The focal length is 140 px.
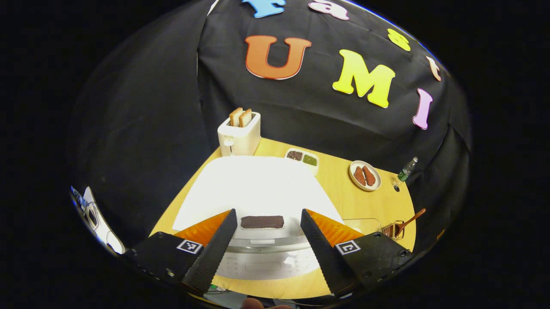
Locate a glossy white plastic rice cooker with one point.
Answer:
(262,193)

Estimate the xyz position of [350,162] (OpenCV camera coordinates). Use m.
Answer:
(0.398, 0.034, 0.631)

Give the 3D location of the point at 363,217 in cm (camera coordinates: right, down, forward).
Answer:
(32.8, 25.4, 37.4)

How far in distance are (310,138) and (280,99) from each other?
11.22 inches

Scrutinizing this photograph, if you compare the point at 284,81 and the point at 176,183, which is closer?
the point at 284,81

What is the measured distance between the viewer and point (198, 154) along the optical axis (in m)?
0.80

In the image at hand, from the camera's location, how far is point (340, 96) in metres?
0.56

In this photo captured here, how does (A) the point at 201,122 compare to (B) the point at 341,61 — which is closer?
(B) the point at 341,61

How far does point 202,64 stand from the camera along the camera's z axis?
49.5 cm

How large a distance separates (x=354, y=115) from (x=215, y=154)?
28.32 inches

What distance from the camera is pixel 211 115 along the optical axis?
72.6cm

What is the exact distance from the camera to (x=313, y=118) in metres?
0.65

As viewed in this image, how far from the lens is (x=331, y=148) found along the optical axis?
74.1 centimetres

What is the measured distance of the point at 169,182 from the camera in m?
0.66

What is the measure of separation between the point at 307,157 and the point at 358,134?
0.35 meters

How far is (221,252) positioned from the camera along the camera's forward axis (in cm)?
8.3

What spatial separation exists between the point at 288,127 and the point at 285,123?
0.03 meters

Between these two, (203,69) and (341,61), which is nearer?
(341,61)
